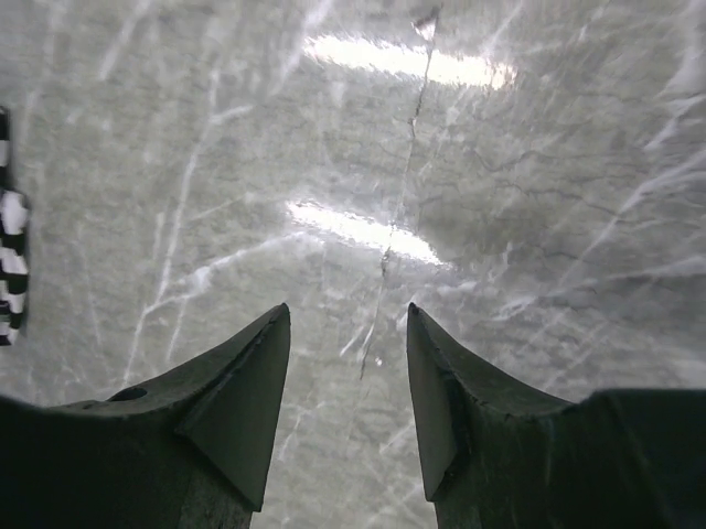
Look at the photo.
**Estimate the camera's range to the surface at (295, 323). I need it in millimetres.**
The surface at (295, 323) appears at a camera distance of 247 mm.

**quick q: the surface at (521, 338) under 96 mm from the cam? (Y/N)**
N

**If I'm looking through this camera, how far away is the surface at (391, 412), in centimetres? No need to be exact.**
The distance between the lens and the surface at (391, 412) is 24 cm.

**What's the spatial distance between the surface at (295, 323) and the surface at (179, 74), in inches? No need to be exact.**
The direct distance between the surface at (295, 323) and the surface at (179, 74) works out to 6 in.

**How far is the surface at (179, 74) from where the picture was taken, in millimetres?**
The surface at (179, 74) lies at roughly 229 mm from the camera.

